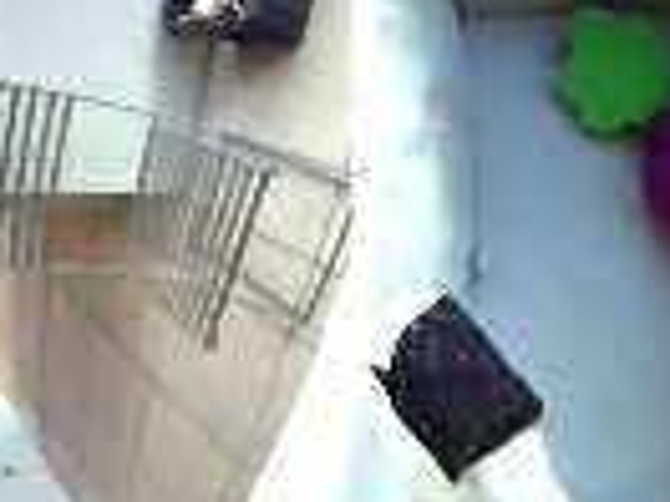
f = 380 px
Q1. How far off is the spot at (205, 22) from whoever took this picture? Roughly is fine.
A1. 97cm

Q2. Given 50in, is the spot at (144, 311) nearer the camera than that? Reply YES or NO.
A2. NO

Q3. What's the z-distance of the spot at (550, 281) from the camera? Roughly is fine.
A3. 23cm

